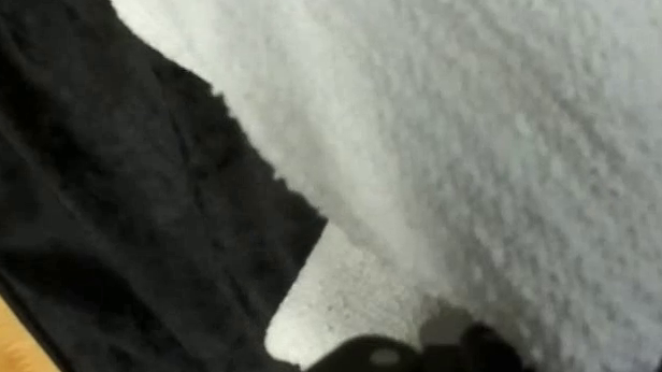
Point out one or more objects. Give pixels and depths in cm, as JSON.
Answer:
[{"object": "cloth", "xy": [515, 74], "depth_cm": 11.9}]

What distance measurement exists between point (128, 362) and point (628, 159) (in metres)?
0.189

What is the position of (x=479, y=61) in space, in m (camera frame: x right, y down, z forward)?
(0.023, -0.019, 0.121)

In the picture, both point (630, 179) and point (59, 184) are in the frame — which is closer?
point (630, 179)

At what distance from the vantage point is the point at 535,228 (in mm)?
120

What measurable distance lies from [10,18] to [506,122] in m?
0.146

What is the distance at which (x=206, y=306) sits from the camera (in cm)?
24.1

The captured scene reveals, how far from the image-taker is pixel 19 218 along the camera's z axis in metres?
0.236

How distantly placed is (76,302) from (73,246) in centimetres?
2.0

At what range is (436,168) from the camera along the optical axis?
0.125 m

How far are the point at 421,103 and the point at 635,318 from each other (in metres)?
0.047

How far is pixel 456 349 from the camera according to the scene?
125mm

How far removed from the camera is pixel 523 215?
0.120 meters

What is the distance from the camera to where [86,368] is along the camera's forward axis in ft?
0.870

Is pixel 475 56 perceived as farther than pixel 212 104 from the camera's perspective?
No

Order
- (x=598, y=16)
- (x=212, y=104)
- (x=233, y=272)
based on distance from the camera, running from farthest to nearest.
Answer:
(x=233, y=272)
(x=212, y=104)
(x=598, y=16)

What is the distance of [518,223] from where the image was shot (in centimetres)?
12.1

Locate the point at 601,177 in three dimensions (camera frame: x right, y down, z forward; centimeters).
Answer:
(4.1, -0.1, 11.8)
